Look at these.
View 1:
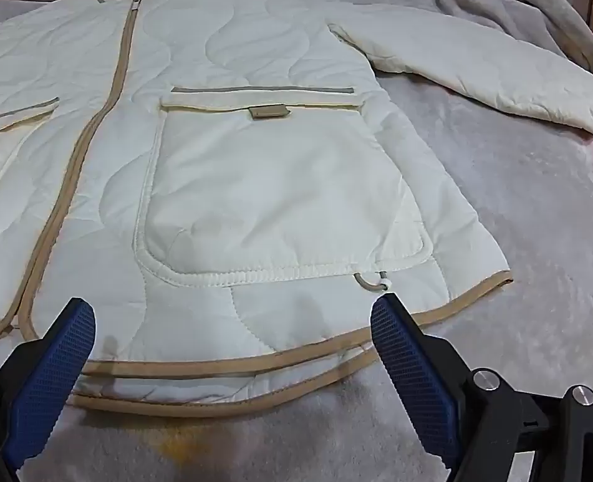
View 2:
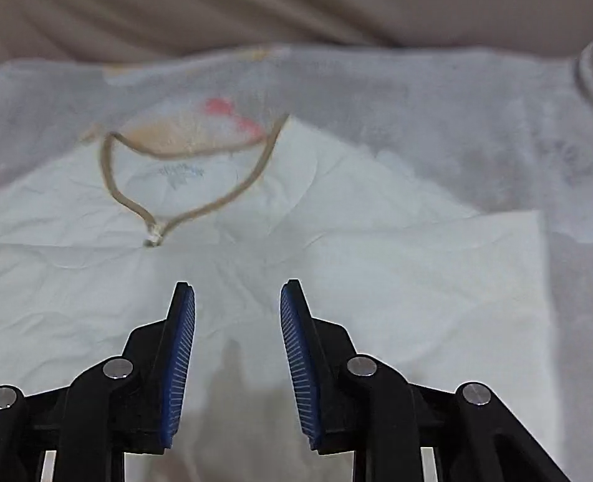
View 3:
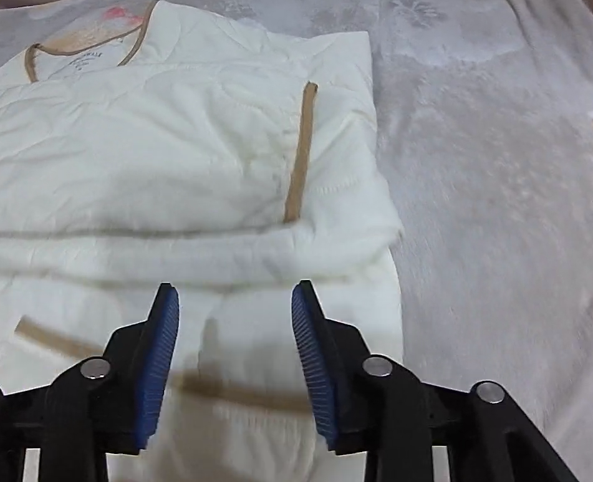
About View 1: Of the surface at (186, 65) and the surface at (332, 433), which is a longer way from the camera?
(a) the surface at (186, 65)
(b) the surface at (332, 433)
(a) the surface at (186, 65)

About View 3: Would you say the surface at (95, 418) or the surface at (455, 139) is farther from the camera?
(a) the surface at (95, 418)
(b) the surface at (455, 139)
(b) the surface at (455, 139)

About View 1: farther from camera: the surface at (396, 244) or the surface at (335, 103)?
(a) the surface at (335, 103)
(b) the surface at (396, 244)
(a) the surface at (335, 103)

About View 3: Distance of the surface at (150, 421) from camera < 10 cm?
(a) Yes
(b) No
(a) Yes

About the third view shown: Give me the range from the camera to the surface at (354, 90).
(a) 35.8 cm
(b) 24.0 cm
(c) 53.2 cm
(b) 24.0 cm

